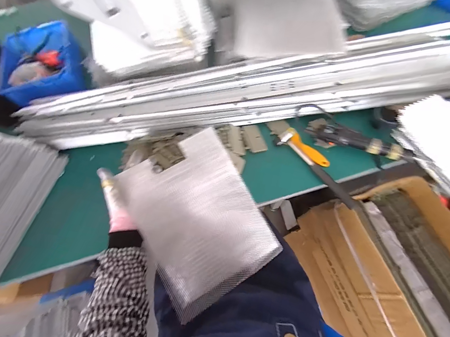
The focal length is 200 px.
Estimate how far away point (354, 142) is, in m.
0.49
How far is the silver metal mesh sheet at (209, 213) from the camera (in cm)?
45.3
